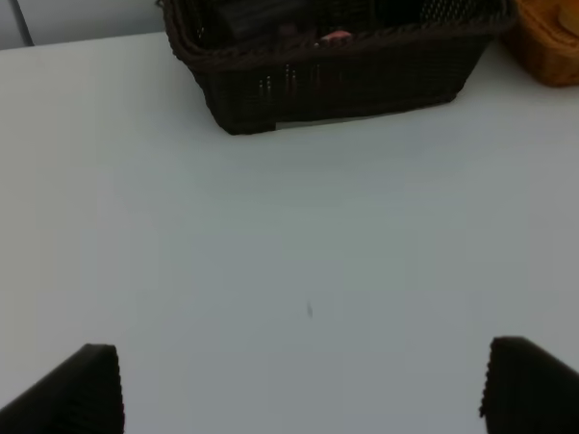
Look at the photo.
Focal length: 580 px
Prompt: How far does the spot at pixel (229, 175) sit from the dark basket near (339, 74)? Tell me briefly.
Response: Straight line: 132 mm.

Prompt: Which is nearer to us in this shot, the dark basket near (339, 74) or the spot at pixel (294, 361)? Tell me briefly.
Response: The spot at pixel (294, 361) is closest.

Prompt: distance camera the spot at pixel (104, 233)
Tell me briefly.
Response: 479 mm from the camera.

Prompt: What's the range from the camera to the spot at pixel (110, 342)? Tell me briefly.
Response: Roughly 416 mm from the viewpoint.

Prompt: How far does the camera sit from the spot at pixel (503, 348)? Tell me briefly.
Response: I'd say 110 mm.

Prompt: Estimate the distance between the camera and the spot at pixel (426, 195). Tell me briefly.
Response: 507 mm.

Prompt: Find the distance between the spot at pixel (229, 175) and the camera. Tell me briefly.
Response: About 521 mm.

